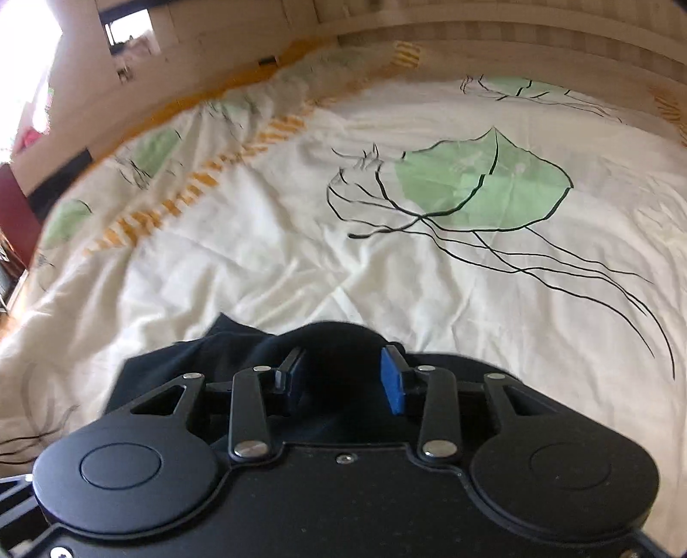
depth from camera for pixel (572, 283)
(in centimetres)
19.9 centimetres
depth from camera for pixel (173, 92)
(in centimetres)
74.0 centimetres
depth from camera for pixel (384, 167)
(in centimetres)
38.4 centimetres
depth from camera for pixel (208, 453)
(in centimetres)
5.2 centimetres
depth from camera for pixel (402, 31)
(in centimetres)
89.6 centimetres
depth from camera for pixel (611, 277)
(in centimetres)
18.9 centimetres
